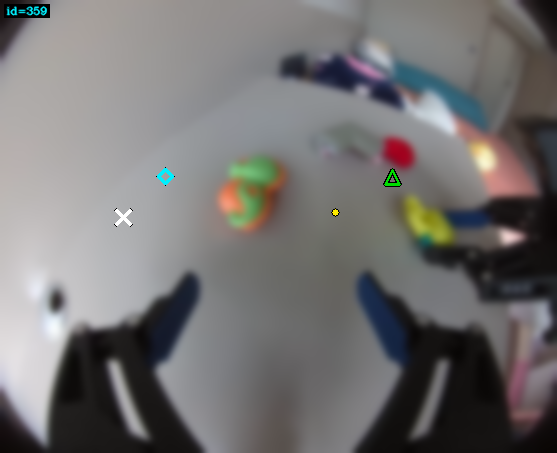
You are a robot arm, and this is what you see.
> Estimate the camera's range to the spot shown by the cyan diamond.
21.8 cm.
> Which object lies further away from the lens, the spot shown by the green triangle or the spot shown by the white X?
The spot shown by the green triangle.
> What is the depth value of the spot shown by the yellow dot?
19.4 cm.
